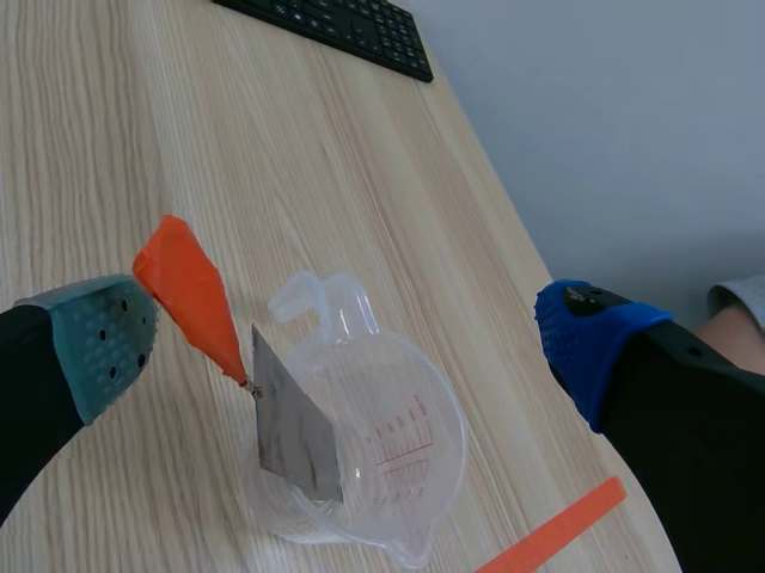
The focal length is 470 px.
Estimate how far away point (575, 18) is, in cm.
60.8
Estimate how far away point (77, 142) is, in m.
0.273
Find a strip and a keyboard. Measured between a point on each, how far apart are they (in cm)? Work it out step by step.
Strip: at (527, 555), depth ≈ 31.7 cm
Keyboard: at (373, 30), depth ≈ 53.4 cm
Offset in the image plane ≈ 49.2 cm
Depth offset = 53.4 − 31.7 = 21.7 cm
Total distance = √(offset in the image plane² + depth offset²) = √(49.2² + 21.7²) = 53.8 cm
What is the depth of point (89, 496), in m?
0.197
